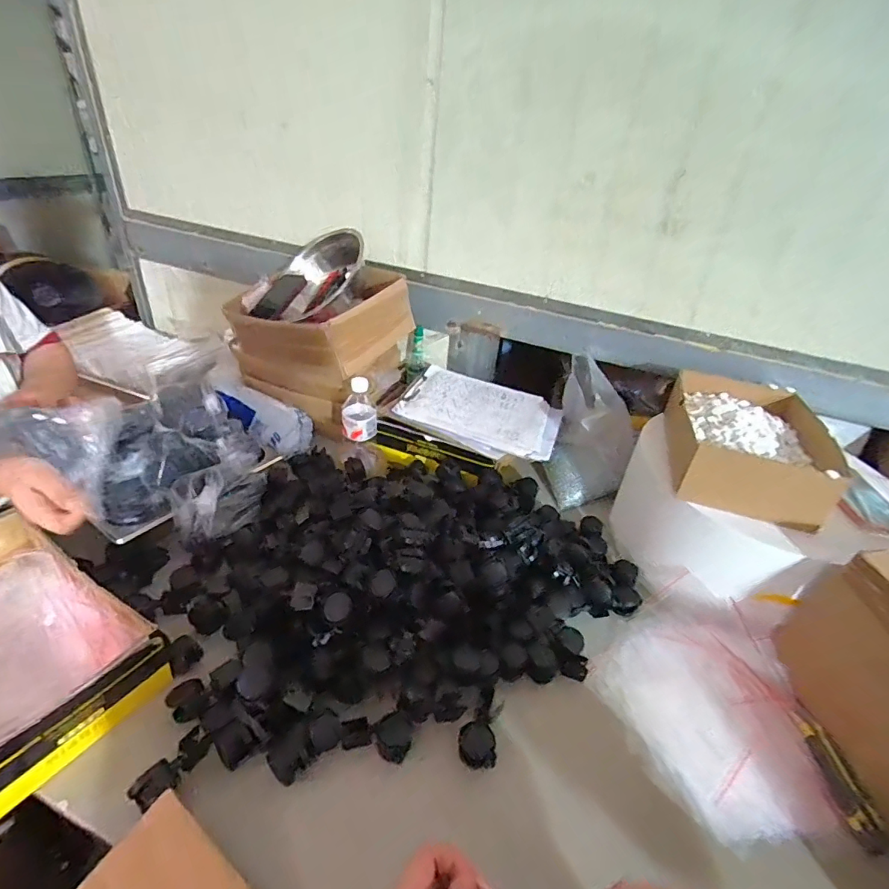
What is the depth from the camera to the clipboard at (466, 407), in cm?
107.1
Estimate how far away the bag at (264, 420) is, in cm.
107.6
